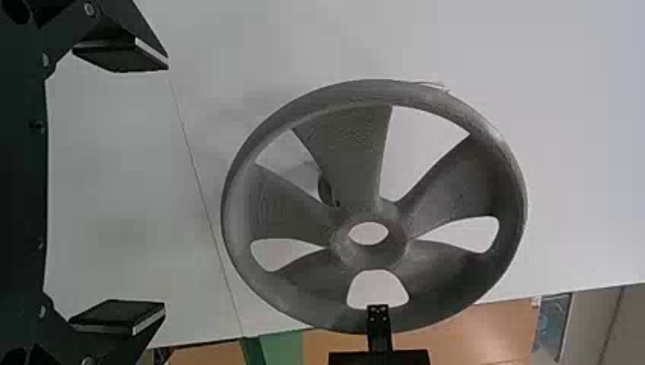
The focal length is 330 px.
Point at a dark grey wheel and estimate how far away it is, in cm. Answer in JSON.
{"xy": [470, 186], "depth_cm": 30.2}
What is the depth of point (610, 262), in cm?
55.0
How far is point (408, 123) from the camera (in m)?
0.43
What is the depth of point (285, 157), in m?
0.44
